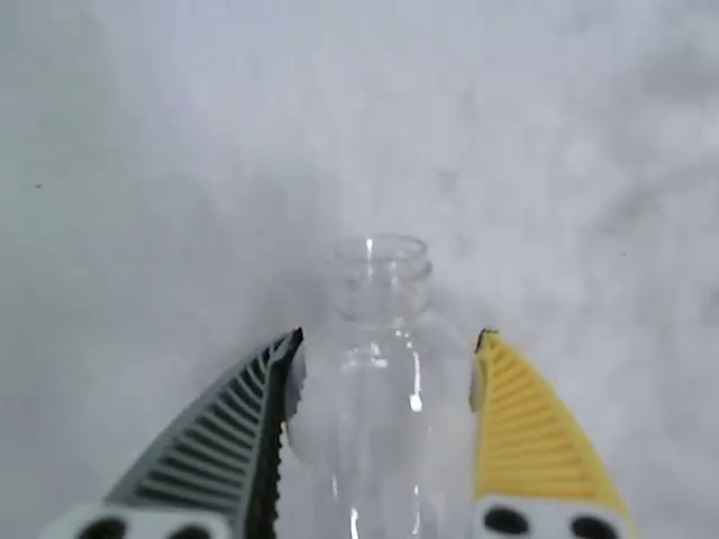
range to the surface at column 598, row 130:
13.1 cm
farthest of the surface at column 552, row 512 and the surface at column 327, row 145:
the surface at column 327, row 145
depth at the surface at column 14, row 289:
14.6 cm
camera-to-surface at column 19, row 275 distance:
14.5 cm
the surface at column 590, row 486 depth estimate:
8.1 cm
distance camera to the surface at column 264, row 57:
13.4 cm
